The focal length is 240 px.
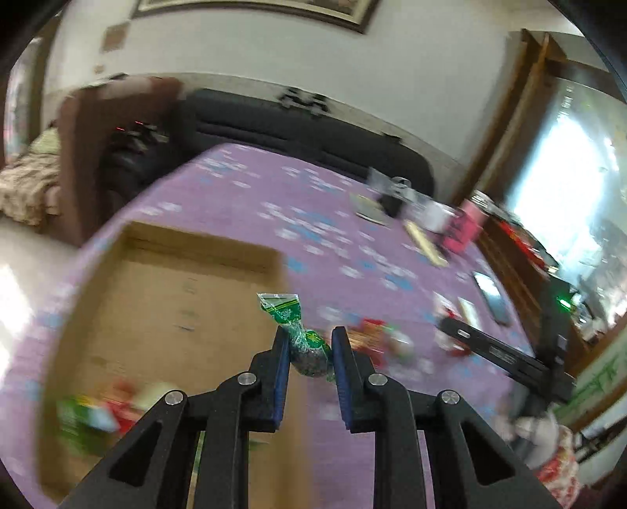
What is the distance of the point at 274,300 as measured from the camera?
125 mm

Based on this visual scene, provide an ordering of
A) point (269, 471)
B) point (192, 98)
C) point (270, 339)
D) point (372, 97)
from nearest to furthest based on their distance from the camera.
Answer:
point (269, 471) → point (270, 339) → point (192, 98) → point (372, 97)

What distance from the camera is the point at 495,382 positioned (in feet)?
0.932

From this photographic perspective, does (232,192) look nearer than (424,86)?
Yes

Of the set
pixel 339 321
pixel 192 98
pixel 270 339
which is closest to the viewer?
pixel 270 339

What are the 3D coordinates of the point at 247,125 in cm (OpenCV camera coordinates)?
(-37.9, -89.1, 125.2)

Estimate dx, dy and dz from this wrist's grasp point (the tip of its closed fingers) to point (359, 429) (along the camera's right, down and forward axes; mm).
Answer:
(15, 14, -70)

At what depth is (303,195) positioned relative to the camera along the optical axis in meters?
0.511

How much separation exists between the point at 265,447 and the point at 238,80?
187.6 centimetres

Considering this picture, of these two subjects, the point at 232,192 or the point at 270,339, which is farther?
the point at 232,192

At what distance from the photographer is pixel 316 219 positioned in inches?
17.71

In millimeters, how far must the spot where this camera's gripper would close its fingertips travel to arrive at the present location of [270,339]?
118

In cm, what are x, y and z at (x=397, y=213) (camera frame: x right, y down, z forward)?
(23.5, -14.9, 60.0)

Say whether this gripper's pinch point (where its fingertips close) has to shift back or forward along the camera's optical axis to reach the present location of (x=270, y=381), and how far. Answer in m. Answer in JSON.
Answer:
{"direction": "back", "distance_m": 0.055}

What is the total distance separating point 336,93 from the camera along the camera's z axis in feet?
4.340

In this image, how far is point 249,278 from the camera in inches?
11.18

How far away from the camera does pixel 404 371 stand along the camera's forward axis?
0.854 ft

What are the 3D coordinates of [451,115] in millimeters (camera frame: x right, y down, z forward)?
(1094, -1190, 1330)

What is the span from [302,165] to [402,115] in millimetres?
1302

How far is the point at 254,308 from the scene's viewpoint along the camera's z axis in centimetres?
25.6

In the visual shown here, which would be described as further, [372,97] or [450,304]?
[372,97]

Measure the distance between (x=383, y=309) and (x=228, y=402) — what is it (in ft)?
0.987

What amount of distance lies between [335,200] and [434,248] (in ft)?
0.863

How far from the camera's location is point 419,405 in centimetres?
6.2

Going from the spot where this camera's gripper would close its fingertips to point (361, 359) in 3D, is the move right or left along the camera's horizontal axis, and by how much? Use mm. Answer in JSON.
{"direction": "right", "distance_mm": 21}

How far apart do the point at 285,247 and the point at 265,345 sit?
0.554ft

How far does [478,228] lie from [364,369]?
64.7 centimetres
